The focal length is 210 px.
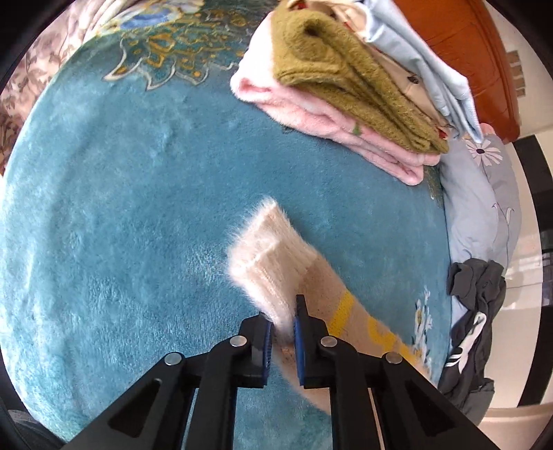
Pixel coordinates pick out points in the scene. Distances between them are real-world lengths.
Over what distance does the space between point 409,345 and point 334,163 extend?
269 millimetres

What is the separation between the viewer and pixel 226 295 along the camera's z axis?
0.121m

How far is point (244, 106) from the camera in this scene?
0.149 meters

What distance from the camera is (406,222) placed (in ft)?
0.893

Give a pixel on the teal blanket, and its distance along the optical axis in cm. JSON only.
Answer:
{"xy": [120, 224], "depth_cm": 9.3}

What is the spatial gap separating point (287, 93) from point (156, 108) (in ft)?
0.328

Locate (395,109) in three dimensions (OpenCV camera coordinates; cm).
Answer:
(10.5, -12.1, 14.4)

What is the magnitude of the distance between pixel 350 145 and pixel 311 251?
142 mm

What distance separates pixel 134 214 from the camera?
3.87 inches

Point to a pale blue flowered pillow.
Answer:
[484,207]

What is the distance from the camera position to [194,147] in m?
0.123

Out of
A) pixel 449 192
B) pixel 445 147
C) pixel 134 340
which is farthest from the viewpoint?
pixel 449 192

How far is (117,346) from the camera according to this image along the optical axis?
80 mm

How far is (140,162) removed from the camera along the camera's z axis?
0.102 meters

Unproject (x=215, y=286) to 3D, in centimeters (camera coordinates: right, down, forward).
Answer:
(-3.8, 2.5, 11.9)

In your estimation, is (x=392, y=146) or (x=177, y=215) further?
(x=392, y=146)

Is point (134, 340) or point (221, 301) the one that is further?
point (221, 301)

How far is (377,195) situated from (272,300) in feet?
0.655

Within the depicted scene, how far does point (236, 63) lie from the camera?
14.8cm
